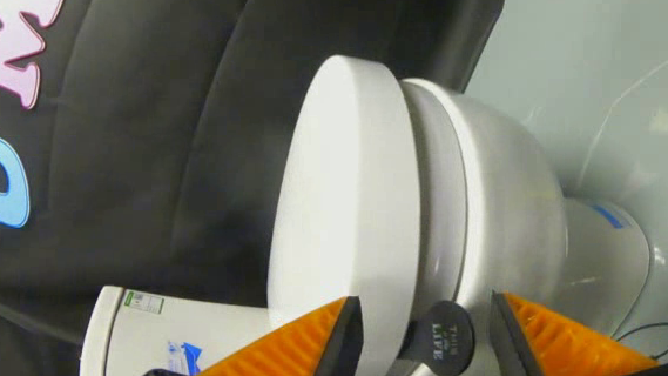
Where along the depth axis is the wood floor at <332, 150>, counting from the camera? no wood floor in this image
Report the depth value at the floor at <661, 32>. 374 mm
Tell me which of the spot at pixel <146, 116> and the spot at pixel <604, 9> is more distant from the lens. the spot at pixel <146, 116>
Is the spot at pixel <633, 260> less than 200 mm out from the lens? no
